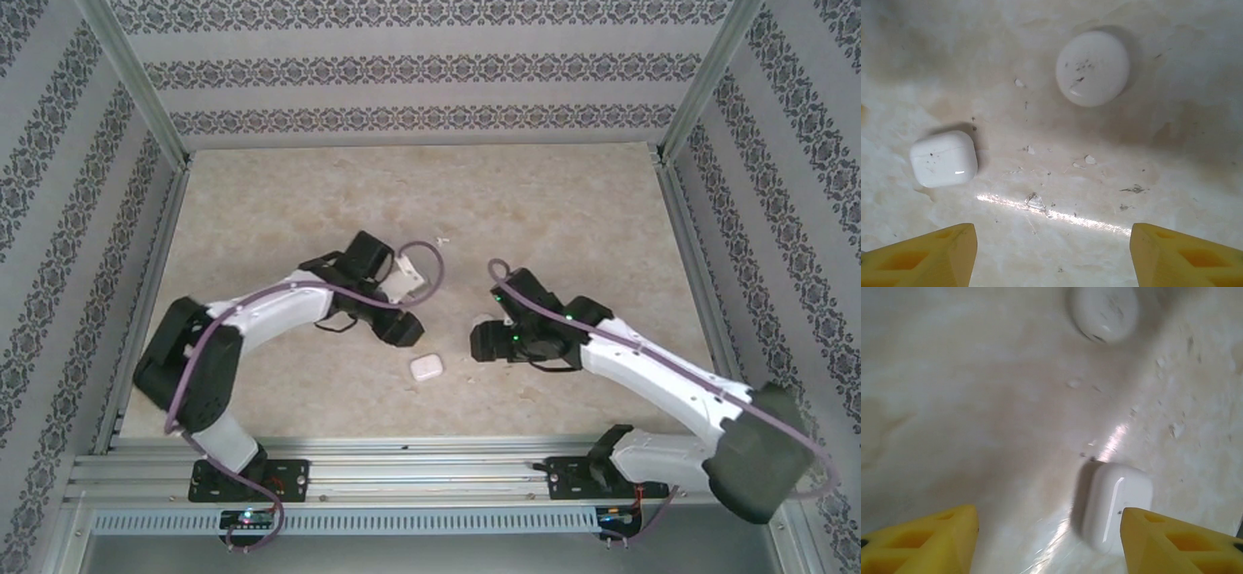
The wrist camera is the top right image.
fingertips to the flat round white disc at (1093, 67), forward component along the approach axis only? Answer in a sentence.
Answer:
Counting only the direction the gripper points, the flat round white disc at (1093, 67) is ahead of the jaw tips by 3.5 in.
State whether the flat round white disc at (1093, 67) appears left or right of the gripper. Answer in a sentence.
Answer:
The lateral correction needed for the flat round white disc at (1093, 67) is to the right.
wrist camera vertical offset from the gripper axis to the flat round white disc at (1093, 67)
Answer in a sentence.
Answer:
The vertical component of the flat round white disc at (1093, 67)'s offset from the gripper axis, in the wrist image, is 2.1 in up.
